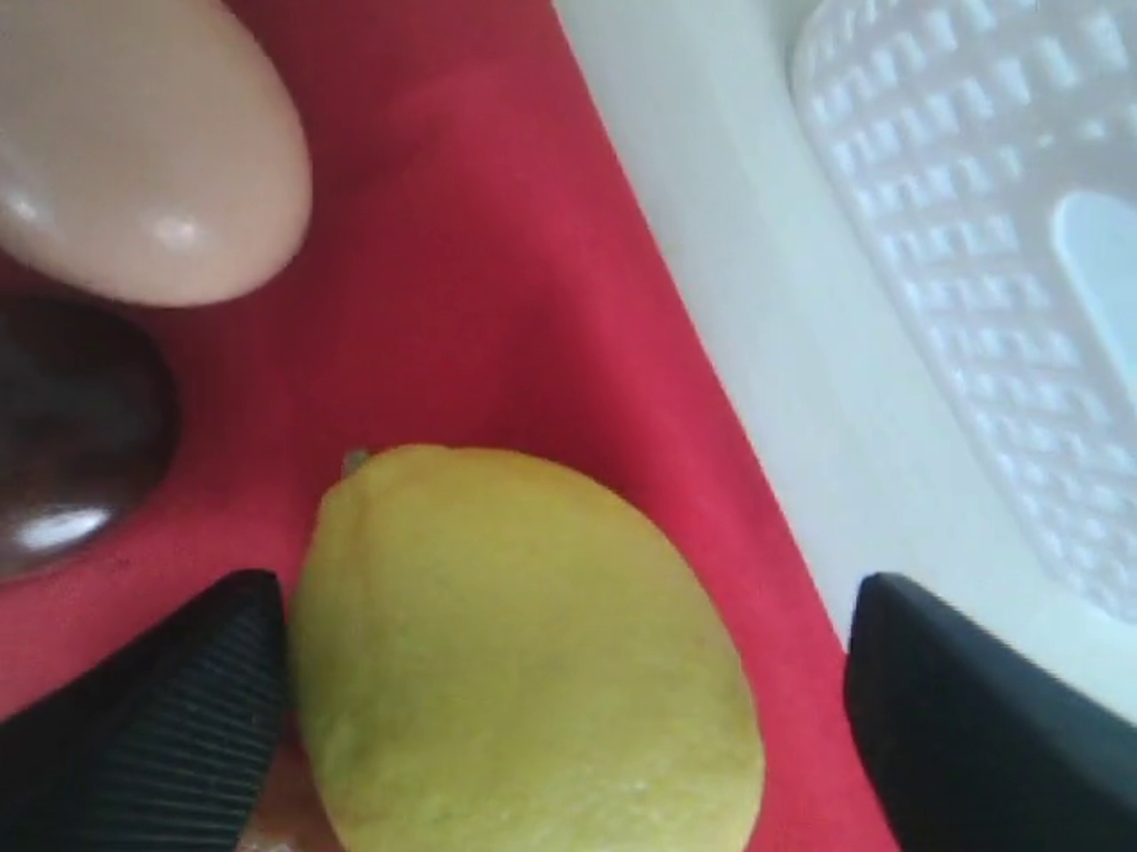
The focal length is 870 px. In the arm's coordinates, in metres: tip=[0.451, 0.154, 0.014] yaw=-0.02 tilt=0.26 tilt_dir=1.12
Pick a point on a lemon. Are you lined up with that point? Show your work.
Lemon: at (516, 657)
Going straight down, the gripper lands at: (576, 636)
Gap right in the picture ≈ -0.010 m
Gap up in the picture ≈ 0.006 m (as if seen from straight overhead; perspective puts the point's pixel below the landing spot)
Picture right, in the arm's axes = (cos(yaw), sin(yaw)) = (cos(-0.02), sin(-0.02)) = (1.000, -0.020)
Picture up, in the arm's axes = (-sin(yaw), cos(yaw)) = (0.020, 1.000)
Move = gap right * picture right + gap up * picture up = -0.010 * (1.000, -0.020) + 0.006 * (0.020, 1.000) = (-0.010, 0.006) m
Target = tip + move = (0.451, 0.154) + (-0.010, 0.006) = (0.441, 0.160) m
Length of the move = sqrt((-0.010)^2 + 0.006^2) = 0.012 m
Lined up (within 0.02 m)? 0.012 < 0.02, so yes
